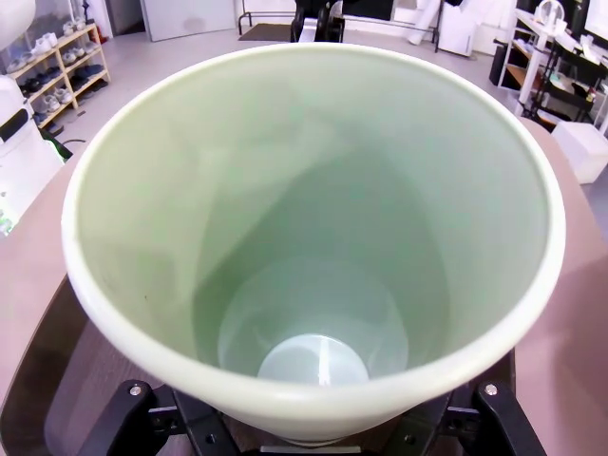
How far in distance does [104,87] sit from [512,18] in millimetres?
3604

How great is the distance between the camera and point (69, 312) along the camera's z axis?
0.626ft

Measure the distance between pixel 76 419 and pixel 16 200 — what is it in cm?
41.7

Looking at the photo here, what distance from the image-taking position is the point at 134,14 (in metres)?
3.686

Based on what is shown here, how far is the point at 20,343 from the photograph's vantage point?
18.6 centimetres

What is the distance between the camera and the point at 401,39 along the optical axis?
3133 mm

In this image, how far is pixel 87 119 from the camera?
214.2 centimetres

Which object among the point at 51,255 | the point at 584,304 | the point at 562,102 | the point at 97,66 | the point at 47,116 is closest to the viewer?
the point at 584,304

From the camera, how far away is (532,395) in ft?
0.532

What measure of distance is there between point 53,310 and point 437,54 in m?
3.555

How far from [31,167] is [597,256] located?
0.702m

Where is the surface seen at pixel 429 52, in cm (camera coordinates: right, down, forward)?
(118.9, -179.7, 290.5)

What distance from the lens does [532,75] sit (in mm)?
1827

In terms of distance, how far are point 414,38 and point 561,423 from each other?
3679 millimetres

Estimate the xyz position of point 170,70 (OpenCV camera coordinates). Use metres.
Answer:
(-1.197, -1.435, 2.593)

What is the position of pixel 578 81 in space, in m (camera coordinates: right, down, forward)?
(1.849, -1.063, 1.665)

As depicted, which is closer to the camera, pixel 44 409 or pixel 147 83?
pixel 44 409

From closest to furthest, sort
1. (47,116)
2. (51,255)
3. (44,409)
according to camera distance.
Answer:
(44,409)
(51,255)
(47,116)

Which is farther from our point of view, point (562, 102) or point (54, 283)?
point (562, 102)

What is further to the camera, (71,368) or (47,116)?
(47,116)

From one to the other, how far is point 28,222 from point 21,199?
0.673ft

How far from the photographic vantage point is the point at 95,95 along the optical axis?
2.417m

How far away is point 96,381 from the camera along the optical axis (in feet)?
0.567
